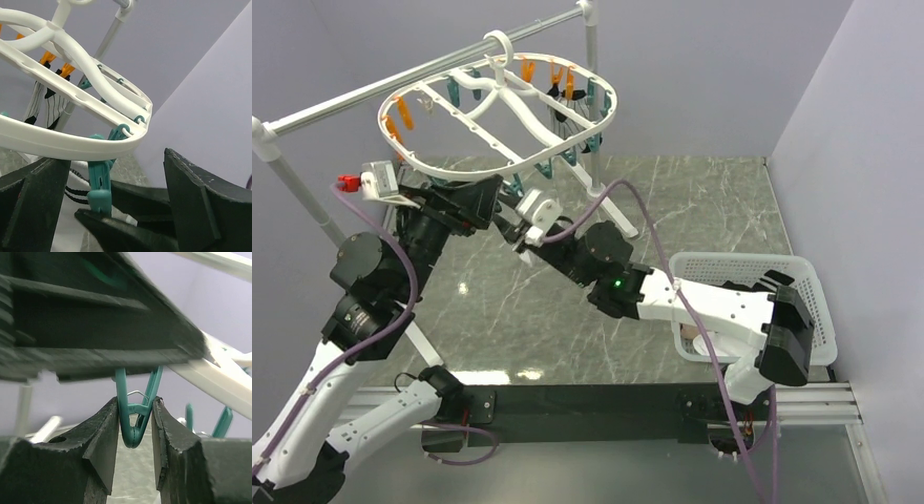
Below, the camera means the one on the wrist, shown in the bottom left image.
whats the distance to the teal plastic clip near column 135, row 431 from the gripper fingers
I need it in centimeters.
2.4 cm.
